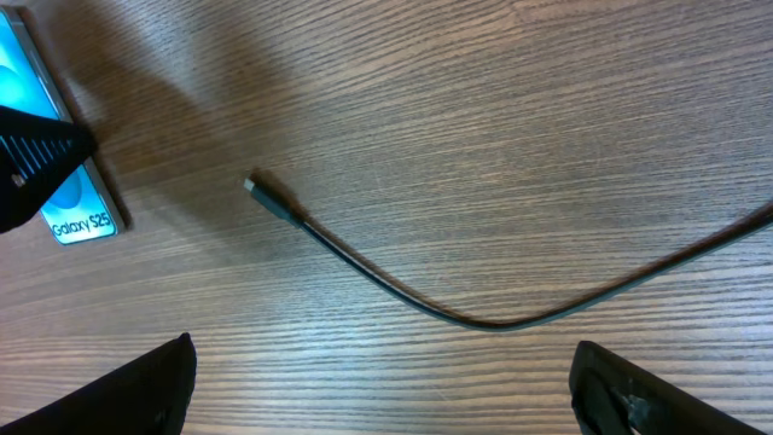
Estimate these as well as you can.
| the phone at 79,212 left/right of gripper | Left. |
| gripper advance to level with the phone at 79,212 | 16.7 centimeters. |
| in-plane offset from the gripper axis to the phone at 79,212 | Left 20.7 centimeters, then down 3.6 centimeters. |
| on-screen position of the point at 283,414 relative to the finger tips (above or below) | Below. |
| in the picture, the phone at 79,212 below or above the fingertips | Above. |
